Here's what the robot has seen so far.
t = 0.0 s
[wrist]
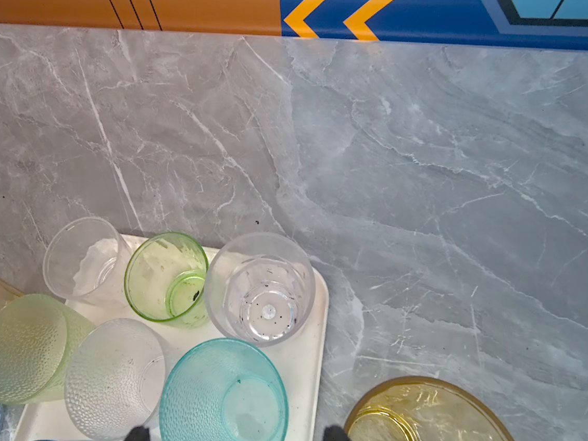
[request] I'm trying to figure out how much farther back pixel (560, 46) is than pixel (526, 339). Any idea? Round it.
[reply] 16 cm.
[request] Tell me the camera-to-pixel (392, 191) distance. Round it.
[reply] 40 cm.
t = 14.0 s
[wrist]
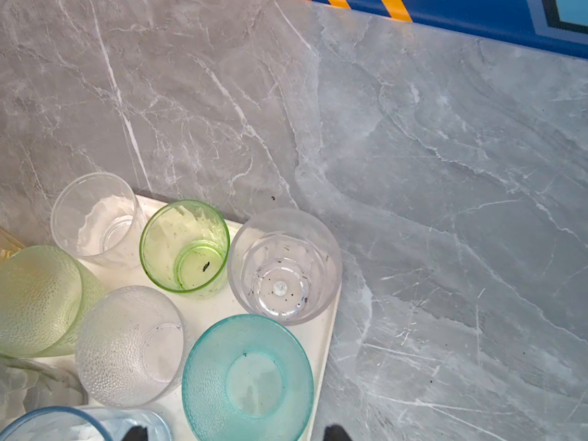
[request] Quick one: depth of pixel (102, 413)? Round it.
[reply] 18 cm.
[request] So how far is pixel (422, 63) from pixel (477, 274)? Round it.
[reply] 24 cm.
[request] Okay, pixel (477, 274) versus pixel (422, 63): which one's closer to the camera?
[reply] Pixel (477, 274).
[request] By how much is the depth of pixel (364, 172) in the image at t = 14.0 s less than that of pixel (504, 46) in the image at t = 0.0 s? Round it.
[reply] 10 cm.
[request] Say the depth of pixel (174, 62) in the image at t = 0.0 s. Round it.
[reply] 50 cm.
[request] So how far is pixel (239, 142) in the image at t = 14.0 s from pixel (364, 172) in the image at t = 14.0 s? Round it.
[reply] 14 cm.
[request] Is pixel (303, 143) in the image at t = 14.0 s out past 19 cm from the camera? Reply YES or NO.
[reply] YES.
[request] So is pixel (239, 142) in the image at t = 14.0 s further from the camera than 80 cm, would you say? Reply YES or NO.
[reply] NO.
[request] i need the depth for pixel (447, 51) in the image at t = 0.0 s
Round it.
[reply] 48 cm.
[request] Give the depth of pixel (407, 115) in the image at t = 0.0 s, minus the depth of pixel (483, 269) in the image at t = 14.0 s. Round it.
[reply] 7 cm.
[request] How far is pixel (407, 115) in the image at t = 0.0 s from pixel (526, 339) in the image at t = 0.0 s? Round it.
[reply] 25 cm.
